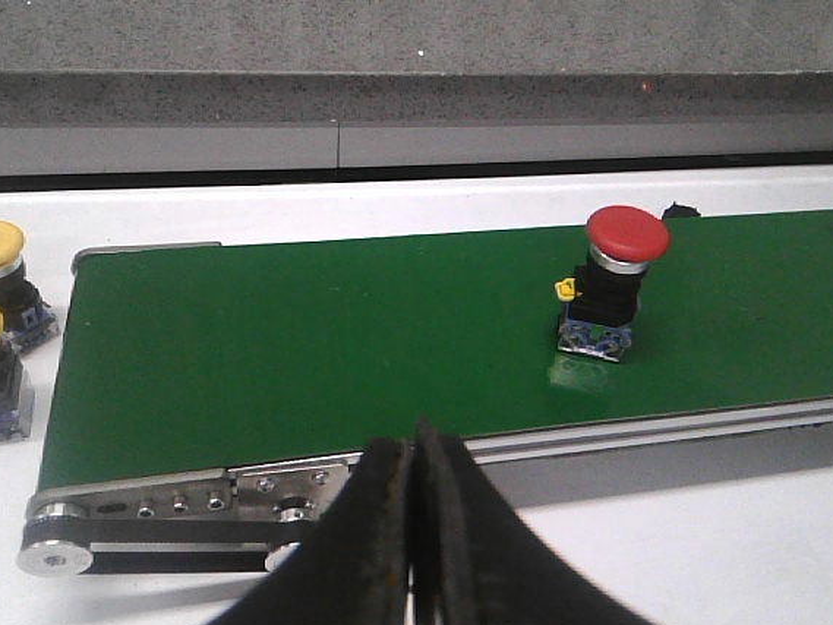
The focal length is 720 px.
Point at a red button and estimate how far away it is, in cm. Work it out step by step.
Location: (624, 233)
Opposite edges: (587, 223), (668, 244)
Apparent size = √((668 − 587)² + (244 − 223)²) = 84 px
Real size ≈ 3.8 cm
Depth = focal length × real size ÷ apparent size = 720 × 3.8 ÷ 84 = 32.6 cm
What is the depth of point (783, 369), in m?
0.376
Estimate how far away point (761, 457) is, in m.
0.418
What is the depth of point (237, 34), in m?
0.538
